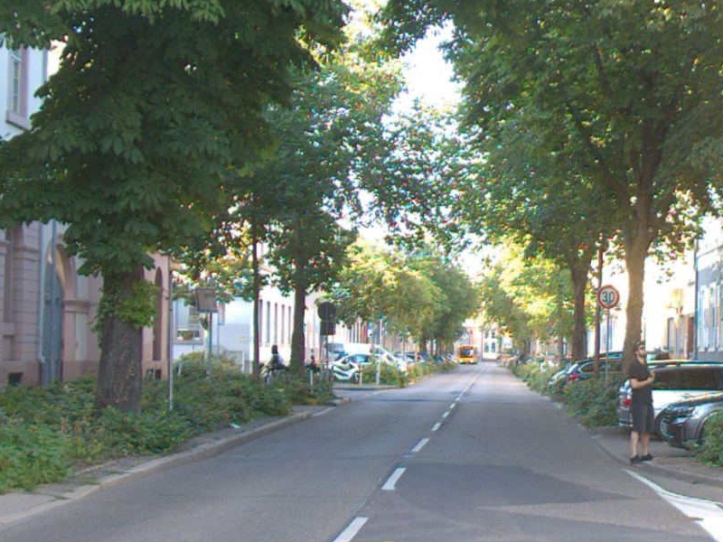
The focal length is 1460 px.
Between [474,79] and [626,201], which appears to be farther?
[626,201]

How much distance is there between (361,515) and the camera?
571 inches

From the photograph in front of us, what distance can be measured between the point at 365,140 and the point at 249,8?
20.0m

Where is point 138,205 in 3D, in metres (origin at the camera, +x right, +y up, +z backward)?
(-3.15, 0.89, -21.43)

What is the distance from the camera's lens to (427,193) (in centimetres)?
4440

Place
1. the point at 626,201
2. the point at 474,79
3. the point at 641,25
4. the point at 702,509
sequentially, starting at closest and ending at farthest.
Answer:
the point at 702,509, the point at 641,25, the point at 474,79, the point at 626,201

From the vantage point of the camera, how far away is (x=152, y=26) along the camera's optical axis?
1870 cm

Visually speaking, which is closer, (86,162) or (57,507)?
(57,507)

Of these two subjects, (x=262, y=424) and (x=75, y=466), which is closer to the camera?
(x=75, y=466)

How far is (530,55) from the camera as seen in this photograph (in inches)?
1141

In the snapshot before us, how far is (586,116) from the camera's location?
33226 millimetres

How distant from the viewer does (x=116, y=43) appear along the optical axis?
2241 cm

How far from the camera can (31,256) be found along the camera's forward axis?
1451 inches

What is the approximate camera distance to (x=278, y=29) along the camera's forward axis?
21.7m

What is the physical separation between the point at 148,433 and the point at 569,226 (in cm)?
2280

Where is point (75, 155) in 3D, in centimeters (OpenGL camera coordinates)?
(-410, 157, -2180)

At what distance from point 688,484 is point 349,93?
25848 mm

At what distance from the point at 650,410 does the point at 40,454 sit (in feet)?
32.6

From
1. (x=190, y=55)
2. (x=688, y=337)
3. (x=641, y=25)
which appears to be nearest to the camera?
(x=190, y=55)

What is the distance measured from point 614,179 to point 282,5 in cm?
1298

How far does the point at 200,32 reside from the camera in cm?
2137

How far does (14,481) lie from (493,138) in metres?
17.6

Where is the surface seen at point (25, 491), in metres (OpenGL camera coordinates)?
(-3.63, -2.31, -16.36)
